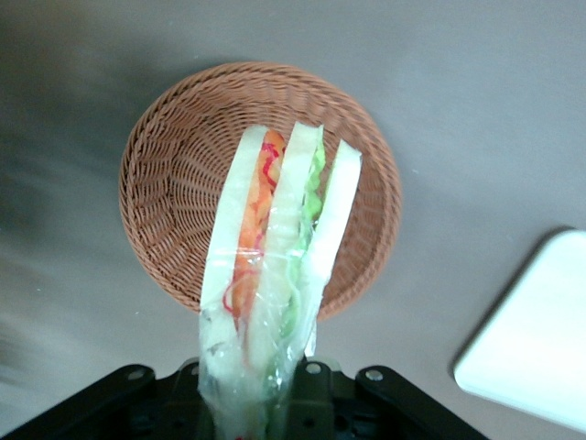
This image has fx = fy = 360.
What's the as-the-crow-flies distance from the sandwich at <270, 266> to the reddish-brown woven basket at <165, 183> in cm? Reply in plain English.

Approximately 32.6 centimetres.

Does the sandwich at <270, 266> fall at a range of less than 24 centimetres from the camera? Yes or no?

Yes

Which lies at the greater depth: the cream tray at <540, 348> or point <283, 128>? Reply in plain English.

The cream tray at <540, 348>, I'd say.

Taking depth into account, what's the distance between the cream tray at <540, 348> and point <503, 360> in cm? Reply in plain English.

About 5.0 centimetres.

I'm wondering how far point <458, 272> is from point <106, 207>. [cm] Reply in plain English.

Approximately 44.4 centimetres.

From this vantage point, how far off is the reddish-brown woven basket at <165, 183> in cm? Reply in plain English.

I'd say 40.5 centimetres.

